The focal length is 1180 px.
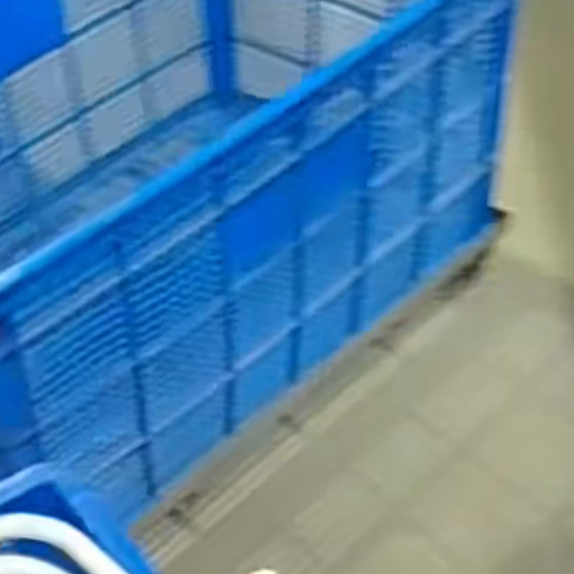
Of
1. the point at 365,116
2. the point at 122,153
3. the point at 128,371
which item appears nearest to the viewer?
the point at 128,371

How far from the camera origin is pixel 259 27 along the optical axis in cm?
228.5

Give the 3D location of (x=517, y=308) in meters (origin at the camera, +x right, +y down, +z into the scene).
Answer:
(0.403, 0.041, 2.122)

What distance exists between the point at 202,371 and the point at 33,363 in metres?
0.336

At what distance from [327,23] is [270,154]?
0.788 meters

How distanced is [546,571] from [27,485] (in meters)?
0.907

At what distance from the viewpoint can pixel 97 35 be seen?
85.33 inches

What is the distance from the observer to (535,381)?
200.8cm

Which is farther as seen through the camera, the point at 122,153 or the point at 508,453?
the point at 122,153

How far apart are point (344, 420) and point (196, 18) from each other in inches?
33.82

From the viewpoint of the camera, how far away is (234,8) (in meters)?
2.311

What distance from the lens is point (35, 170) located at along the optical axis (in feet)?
7.152

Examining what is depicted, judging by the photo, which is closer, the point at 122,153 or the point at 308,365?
the point at 308,365

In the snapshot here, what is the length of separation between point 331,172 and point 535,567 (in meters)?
0.634

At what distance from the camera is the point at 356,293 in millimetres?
1884

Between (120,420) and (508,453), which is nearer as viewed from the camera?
(120,420)

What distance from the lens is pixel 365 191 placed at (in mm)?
1723

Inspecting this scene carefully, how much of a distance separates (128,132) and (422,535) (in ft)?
3.303

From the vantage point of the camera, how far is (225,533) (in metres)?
1.791

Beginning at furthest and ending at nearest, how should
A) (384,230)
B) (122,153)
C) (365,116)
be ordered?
(122,153) > (384,230) > (365,116)

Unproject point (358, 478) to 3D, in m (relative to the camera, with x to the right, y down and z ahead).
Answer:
(0.113, 0.303, 1.865)

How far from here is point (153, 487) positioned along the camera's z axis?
167.0 centimetres

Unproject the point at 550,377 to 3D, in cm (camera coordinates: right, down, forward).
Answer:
(43.7, 15.3, 201.3)
